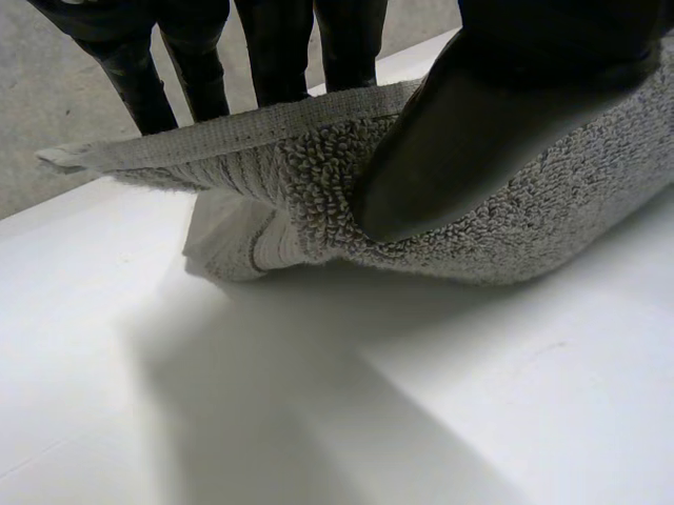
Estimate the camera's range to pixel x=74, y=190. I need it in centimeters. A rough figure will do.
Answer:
60 centimeters.
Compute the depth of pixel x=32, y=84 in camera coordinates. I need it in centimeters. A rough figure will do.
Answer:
56 centimeters.
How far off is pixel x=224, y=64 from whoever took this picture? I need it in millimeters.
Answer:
693 millimeters.
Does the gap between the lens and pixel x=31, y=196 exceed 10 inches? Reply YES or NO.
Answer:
YES.
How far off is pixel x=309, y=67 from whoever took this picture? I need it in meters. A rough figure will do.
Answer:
0.77 meters.
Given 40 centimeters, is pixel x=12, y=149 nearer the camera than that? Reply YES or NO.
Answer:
NO.
